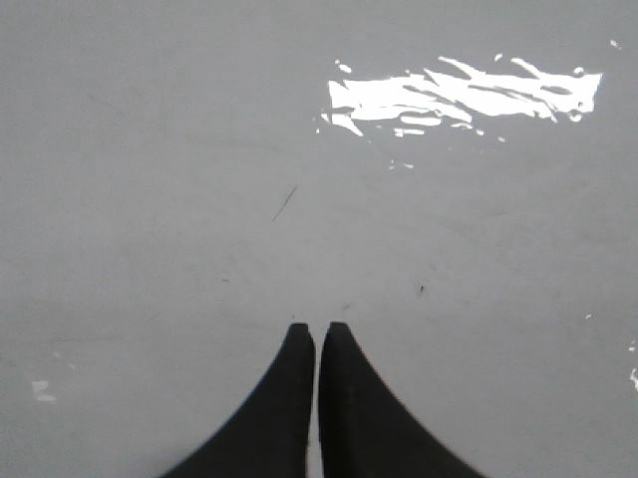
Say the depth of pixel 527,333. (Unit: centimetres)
20.1 cm

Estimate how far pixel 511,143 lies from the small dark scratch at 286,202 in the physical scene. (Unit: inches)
4.0 in

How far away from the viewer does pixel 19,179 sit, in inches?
7.7 in

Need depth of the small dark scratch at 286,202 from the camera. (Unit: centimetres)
20.4 cm

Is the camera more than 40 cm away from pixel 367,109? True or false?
false

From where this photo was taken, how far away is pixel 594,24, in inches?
9.0 in

